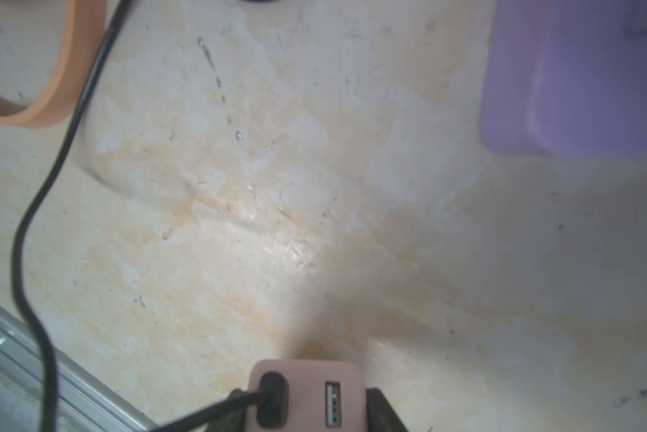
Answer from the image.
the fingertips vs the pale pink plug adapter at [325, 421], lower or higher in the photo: higher
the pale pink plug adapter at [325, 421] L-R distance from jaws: right 6 millimetres
